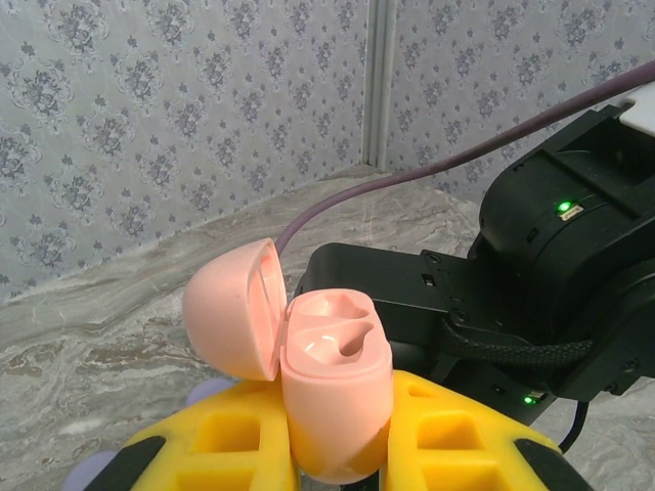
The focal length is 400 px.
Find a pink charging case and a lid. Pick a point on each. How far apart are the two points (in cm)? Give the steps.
Pink charging case: at (329, 348), depth: about 7.6 cm
Lid: at (235, 297), depth: about 6.5 cm
Difference in the image plane: about 1.9 cm
Depth difference = 7.6 - 6.5 = 1.1 cm
Straight-line distance = sqrt(difference in the image plane^2 + depth difference^2) = sqrt(1.9^2 + 1.1^2) = 2.2 cm
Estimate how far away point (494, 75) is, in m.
0.700
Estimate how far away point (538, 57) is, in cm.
64.2
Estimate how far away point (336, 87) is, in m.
0.805
